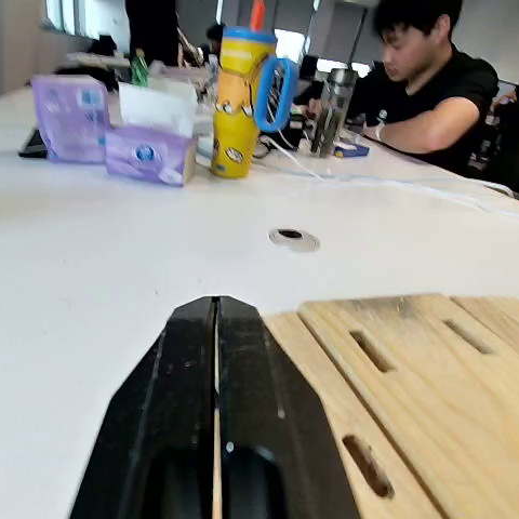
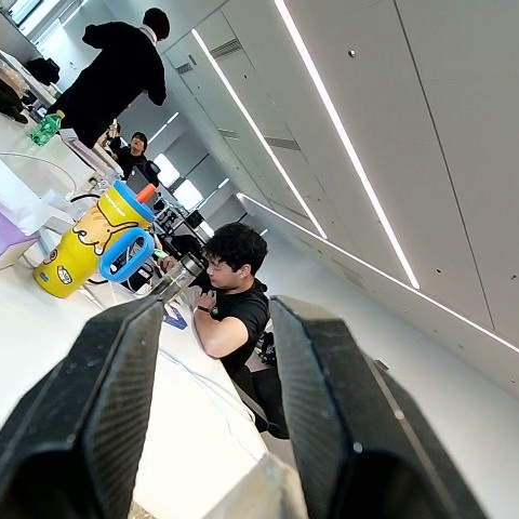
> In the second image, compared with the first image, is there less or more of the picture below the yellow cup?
Less.
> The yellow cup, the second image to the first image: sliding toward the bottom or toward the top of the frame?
Toward the top.
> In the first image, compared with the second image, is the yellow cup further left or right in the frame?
Right.
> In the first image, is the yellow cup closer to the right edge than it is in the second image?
Yes.
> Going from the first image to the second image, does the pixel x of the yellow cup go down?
Yes.
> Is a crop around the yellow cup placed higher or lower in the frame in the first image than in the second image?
Higher.
